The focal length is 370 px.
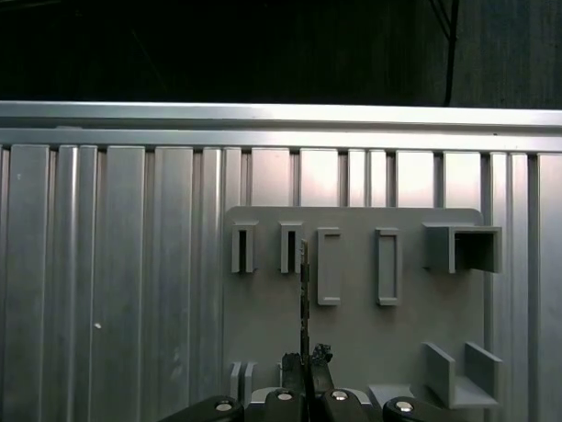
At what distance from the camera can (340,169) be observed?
303 mm

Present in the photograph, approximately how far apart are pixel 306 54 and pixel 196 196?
38.47 inches

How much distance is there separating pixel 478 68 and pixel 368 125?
42.31 inches

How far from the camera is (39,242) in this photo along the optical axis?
293 millimetres

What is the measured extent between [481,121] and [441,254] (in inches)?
4.81

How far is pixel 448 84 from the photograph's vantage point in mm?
1095

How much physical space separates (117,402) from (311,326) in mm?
170

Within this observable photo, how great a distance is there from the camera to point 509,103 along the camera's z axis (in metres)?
1.143

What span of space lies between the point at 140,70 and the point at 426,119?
1071mm

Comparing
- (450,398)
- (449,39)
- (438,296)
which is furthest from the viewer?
(449,39)

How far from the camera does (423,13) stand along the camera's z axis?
1.151 m

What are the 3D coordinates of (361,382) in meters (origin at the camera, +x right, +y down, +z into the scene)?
(0.064, 0.136, 0.287)

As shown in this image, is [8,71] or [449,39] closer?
[449,39]

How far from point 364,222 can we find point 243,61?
38.88 inches

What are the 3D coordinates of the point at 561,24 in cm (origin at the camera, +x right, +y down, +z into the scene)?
(89.8, -59.7, 116.6)

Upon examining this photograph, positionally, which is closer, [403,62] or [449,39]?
[449,39]

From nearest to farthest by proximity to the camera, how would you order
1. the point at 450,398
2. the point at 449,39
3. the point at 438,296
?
1. the point at 450,398
2. the point at 438,296
3. the point at 449,39

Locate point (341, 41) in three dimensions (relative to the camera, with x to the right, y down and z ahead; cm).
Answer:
(18.9, -53.0, 114.3)

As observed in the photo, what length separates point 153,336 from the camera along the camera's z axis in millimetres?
292

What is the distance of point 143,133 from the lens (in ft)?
0.981

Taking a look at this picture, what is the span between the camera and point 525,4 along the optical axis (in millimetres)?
1166

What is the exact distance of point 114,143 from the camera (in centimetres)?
29.9

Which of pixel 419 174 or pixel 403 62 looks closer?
pixel 419 174
